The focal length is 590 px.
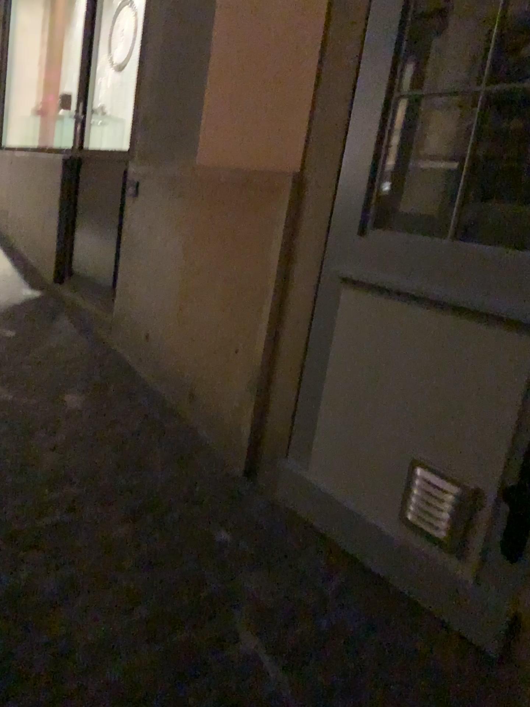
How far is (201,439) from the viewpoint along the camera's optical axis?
7.86 ft

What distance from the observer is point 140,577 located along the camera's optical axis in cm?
163

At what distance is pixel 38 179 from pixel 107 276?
125 cm

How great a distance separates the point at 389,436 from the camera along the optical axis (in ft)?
5.49

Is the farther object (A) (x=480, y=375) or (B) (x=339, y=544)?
(B) (x=339, y=544)

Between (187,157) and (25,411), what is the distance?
125 cm

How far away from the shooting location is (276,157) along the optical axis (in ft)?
6.67

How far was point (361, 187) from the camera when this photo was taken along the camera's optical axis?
69.6 inches

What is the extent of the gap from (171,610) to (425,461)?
30.7 inches

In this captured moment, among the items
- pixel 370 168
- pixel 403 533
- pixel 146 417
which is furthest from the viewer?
pixel 146 417

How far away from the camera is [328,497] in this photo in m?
1.85

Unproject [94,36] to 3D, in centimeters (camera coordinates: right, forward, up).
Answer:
(-103, 355, 187)

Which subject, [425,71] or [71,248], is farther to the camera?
[71,248]

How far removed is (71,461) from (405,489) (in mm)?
1167

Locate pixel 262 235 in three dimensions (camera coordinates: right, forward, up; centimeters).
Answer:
(-1, 207, 39)

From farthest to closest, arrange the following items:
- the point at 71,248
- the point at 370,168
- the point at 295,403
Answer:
the point at 71,248, the point at 295,403, the point at 370,168

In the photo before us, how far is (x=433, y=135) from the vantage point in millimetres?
1647

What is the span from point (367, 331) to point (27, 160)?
10.9 ft

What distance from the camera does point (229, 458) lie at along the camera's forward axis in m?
2.24

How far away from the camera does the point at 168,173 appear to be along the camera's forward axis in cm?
263

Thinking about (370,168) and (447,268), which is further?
(370,168)

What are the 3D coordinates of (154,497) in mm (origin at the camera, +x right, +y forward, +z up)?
(-369, 1982, -511)

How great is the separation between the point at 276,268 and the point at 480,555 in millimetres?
1087
